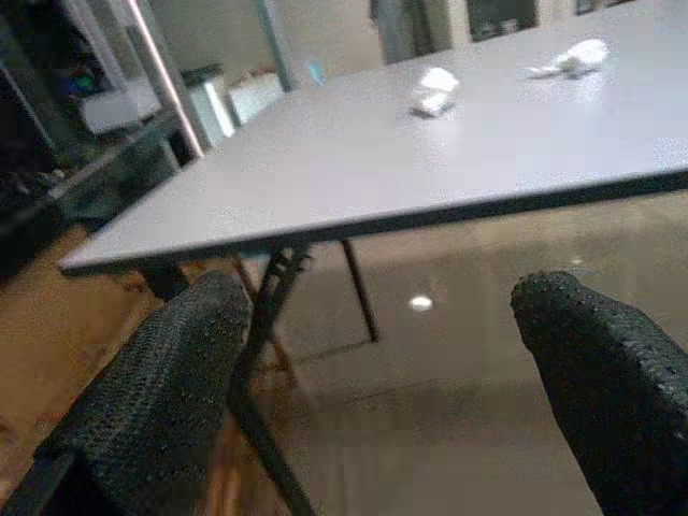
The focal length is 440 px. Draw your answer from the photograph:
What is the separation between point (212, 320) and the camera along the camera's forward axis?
8.2cm

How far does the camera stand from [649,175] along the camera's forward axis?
0.800 ft

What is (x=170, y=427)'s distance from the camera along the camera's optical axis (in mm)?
64

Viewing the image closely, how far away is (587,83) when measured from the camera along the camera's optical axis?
16.97 inches

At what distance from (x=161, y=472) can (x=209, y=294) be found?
0.035 metres

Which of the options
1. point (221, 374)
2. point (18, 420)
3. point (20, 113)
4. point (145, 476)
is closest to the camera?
point (145, 476)

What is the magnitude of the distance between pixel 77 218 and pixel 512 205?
3.022 ft

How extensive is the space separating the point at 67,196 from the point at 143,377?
0.978 metres

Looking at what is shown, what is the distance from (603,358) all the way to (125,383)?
75 mm

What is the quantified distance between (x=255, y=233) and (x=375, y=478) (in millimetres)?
733

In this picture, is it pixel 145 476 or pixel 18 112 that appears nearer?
pixel 145 476

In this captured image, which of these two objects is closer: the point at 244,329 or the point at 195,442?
the point at 195,442

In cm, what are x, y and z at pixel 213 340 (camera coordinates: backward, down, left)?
(-8.1, 1.6, 2.5)

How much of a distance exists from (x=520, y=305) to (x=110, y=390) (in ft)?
0.273

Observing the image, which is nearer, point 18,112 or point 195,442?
point 195,442

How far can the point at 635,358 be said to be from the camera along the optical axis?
64 millimetres

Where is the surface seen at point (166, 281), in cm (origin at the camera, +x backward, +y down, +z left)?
(-45.8, 2.8, 19.0)

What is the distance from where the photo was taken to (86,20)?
1.150 metres

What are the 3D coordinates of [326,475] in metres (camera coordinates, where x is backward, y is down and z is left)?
(-0.916, 0.469, 0.041)

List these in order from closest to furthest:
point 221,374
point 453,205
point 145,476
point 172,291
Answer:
1. point 145,476
2. point 221,374
3. point 453,205
4. point 172,291

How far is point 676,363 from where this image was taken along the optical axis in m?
0.062

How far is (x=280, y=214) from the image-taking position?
1.155 feet

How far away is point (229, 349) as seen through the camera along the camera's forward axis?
0.295 feet
